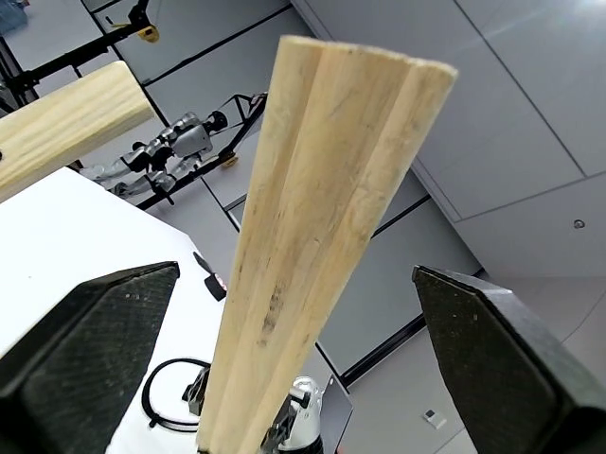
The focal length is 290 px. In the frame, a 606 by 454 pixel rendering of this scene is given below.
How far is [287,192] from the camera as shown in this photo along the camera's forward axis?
9.2 cm

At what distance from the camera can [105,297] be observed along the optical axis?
6.4cm

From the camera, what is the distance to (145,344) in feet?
0.267

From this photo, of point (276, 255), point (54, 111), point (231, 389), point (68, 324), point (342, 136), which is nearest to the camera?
point (68, 324)

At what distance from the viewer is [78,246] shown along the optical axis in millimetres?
472

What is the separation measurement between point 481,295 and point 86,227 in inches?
25.49

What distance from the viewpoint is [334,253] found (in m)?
0.098

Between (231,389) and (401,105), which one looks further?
(231,389)

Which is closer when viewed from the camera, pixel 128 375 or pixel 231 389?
pixel 128 375

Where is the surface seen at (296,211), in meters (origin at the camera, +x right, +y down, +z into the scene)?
(-0.002, -0.012, 0.094)

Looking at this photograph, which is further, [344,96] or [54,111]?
[54,111]

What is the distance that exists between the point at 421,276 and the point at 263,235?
0.055 metres

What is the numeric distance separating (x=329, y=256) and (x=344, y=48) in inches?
2.32

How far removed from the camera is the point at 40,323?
0.182ft

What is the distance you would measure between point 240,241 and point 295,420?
29.5 centimetres

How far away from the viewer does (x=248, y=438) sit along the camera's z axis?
0.155 metres

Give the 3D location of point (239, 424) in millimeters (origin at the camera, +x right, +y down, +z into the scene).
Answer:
(-33, 91, 149)

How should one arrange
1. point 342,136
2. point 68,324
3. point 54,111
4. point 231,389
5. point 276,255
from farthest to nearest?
point 54,111 → point 231,389 → point 276,255 → point 342,136 → point 68,324

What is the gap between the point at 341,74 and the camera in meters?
0.067

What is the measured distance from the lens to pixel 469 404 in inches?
2.73

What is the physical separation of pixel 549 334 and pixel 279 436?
31.5 cm

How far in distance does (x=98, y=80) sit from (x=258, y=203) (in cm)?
16.9

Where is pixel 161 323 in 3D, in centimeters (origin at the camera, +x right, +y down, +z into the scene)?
(-4.4, 2.3, 9.0)
